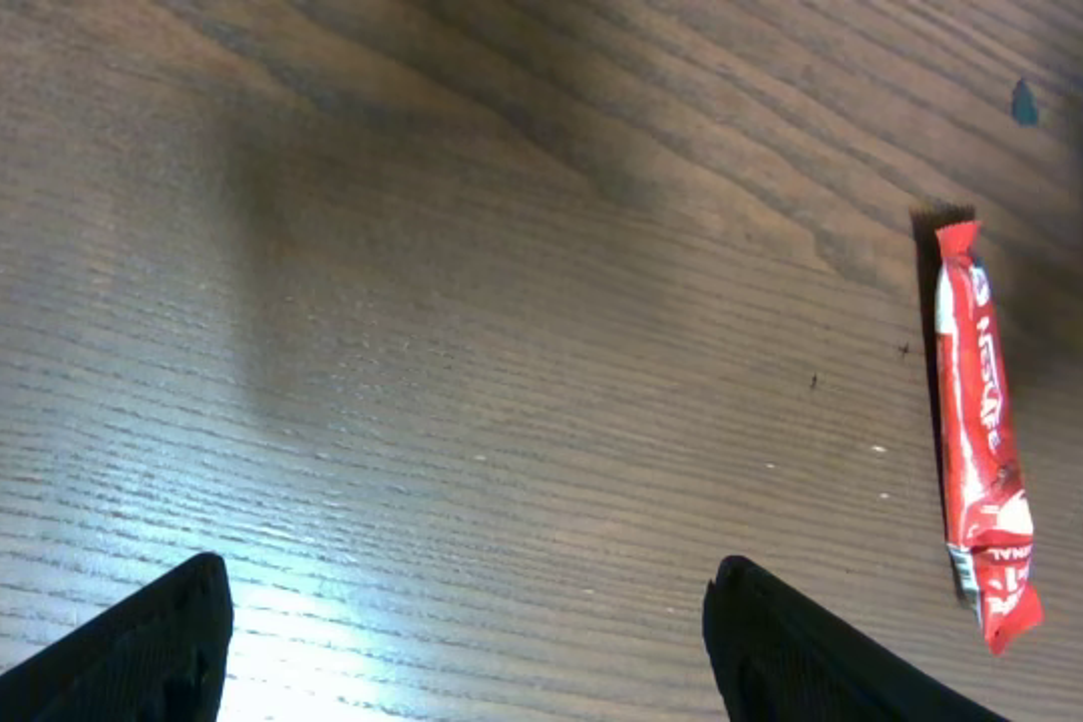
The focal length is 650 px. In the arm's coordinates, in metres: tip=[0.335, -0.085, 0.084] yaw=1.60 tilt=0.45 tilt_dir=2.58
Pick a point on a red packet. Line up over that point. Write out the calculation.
Red packet: pixel (987, 508)
Where the gripper would land: (375, 449)
Offset right in the image ≈ 0.221 m
Offset up in the image ≈ -0.030 m
Image right, in the arm's axes = (cos(yaw), sin(yaw)) = (cos(1.60), sin(1.60)) = (-0.029, 1.000)
Image up, in the arm's axes = (-sin(yaw), cos(yaw)) = (-1.000, -0.029)
Move = offset right × image right + offset up × image up = 0.221 × (-0.029, 1.000) + (-0.030) × (-1.000, -0.029) = (0.024, 0.222) m
Goal = tip + move = (0.335, -0.085) + (0.024, 0.222) = (0.359, 0.137) m
Distance to move = √(0.024² + 0.222²) = 0.223 m
Lined up before the move (within 0.02 m)? 0.223 ≥ 0.02, so no
